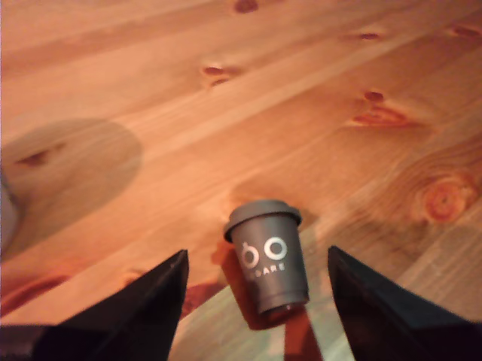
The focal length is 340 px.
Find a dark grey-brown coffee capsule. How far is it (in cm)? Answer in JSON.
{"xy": [267, 259], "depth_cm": 13.5}
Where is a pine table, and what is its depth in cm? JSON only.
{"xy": [226, 113], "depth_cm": 24.2}
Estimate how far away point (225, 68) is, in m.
0.284
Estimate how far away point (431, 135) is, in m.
0.235
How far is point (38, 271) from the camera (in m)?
0.157
